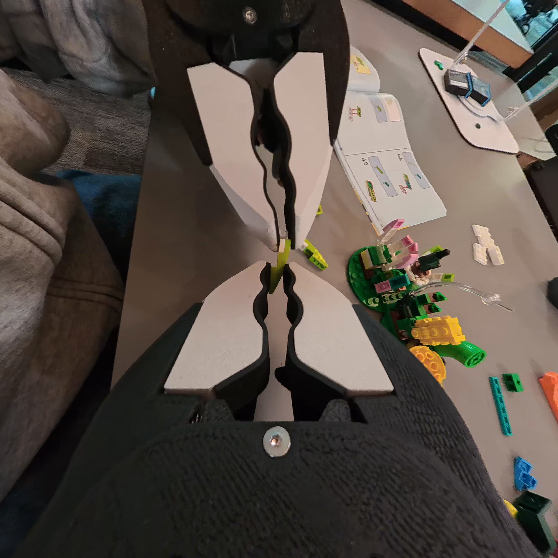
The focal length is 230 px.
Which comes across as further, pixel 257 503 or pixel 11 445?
pixel 11 445

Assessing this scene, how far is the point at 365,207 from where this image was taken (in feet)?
0.808

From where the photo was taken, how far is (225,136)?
111 millimetres

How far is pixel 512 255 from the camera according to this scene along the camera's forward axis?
314 millimetres

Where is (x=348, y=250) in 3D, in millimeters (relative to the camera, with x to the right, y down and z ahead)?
(65, -26, 219)

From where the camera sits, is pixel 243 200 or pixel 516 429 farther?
pixel 516 429

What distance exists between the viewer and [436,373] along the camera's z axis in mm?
170

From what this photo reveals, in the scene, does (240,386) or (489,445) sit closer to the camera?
(240,386)

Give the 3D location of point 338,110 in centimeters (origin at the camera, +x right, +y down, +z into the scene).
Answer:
(3.0, -8.4, 11.7)

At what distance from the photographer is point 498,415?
216 millimetres

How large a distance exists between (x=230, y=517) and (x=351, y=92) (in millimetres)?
377

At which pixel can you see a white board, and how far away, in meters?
(471, 105), 0.410 meters

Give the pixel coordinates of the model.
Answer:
(398, 286)

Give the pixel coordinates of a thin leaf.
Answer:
[278,273]

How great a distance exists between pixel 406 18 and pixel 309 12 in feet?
1.975

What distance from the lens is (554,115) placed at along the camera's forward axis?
1.904 meters

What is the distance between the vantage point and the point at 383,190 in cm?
26.5

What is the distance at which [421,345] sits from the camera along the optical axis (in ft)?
0.613

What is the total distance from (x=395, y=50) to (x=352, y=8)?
0.324 ft

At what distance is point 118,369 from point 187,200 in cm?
12.3
